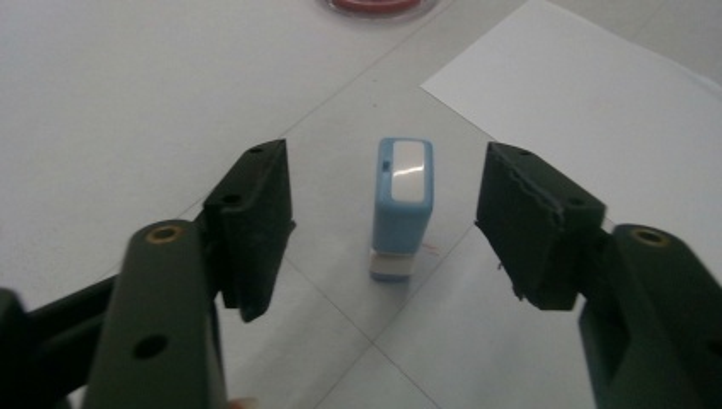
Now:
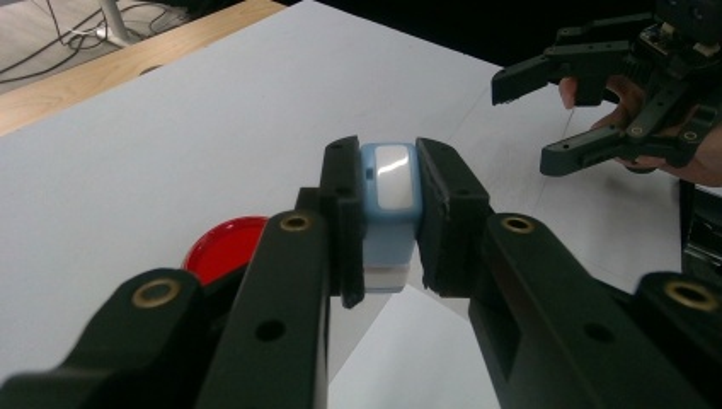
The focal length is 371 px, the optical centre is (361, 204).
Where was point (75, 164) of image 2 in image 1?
out of view
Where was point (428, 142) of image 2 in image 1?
on the gripper
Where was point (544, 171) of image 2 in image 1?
moved
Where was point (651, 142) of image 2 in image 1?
moved
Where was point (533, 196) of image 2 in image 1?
out of view
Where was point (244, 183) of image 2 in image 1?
out of view
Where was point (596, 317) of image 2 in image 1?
on the gripper
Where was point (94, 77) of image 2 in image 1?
out of view
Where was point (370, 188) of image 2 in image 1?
moved
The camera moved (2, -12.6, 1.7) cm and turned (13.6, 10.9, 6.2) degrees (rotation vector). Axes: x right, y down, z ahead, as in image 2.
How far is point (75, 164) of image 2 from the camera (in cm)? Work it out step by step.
In image 1: out of view, so can't triangulate
Depth ≈ 27.7 cm
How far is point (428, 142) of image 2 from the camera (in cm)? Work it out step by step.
In image 1: it moves with the camera, so can't triangulate
Depth ≈ 11.5 cm
